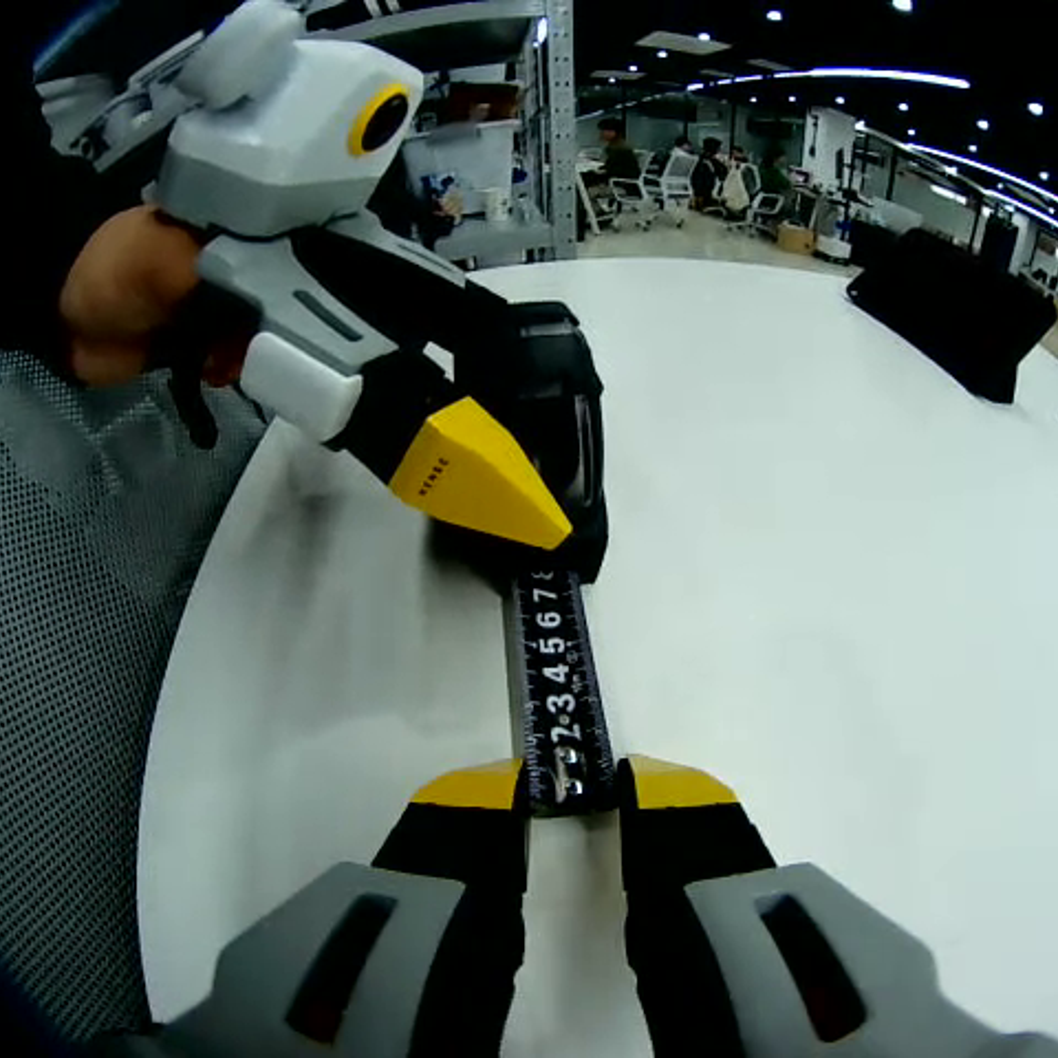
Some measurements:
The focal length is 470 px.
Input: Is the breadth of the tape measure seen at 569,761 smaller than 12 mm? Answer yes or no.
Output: no
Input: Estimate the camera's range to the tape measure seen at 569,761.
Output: 4.5 in
